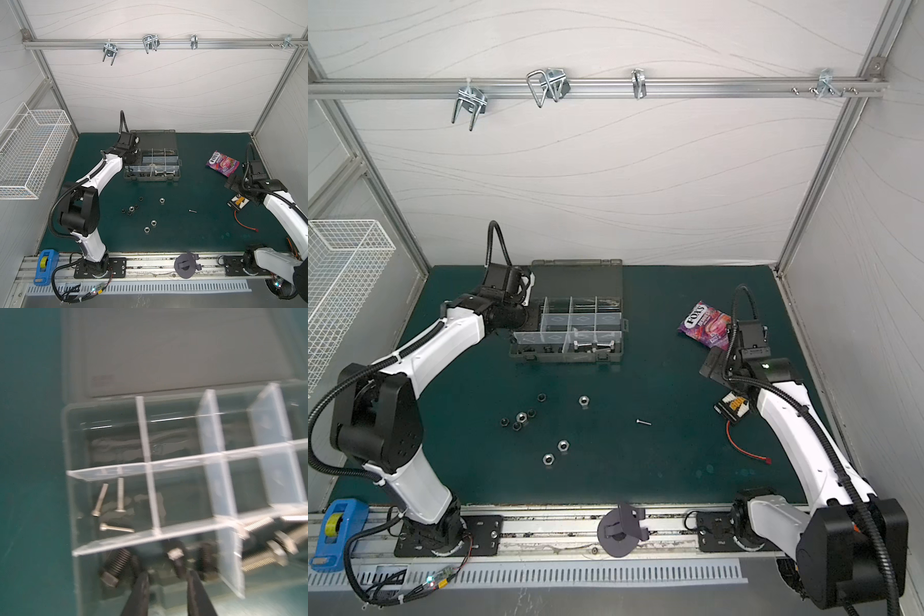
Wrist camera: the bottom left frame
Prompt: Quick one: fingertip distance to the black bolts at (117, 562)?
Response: Measured from the fingertips, the black bolts at (117, 562) is 12.4 cm away.

